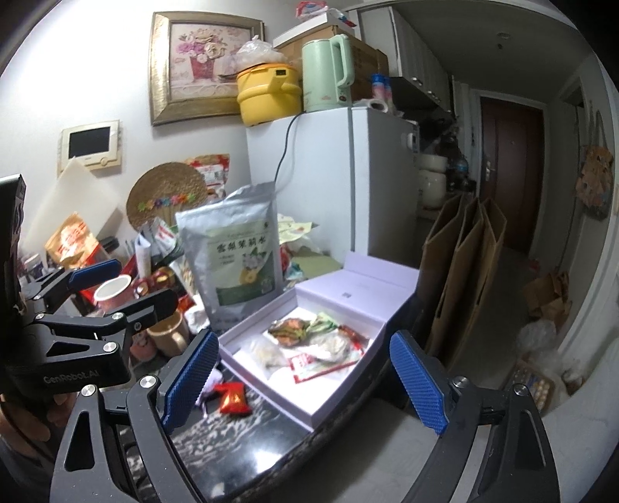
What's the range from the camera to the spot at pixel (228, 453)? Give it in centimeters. 25.0
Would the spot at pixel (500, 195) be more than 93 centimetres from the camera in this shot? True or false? True
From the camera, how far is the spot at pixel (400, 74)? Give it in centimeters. 83.4
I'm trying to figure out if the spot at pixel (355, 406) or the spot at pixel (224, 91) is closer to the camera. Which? spot at pixel (355, 406)
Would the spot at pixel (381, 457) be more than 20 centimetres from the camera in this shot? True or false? True
